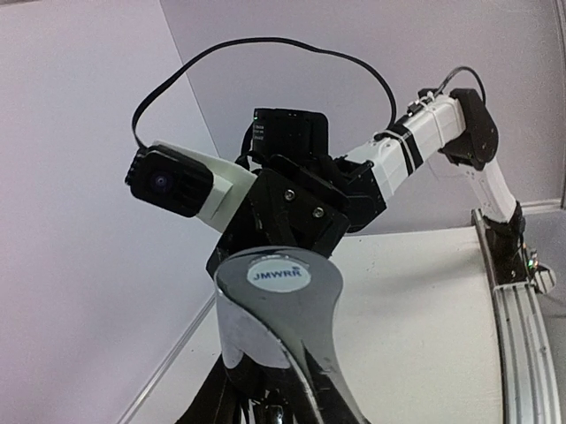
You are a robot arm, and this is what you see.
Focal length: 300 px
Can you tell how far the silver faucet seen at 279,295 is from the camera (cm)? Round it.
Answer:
~6 cm
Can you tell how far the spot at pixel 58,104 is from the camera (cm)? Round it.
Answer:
~50 cm
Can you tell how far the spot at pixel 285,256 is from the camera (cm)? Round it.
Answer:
~8 cm
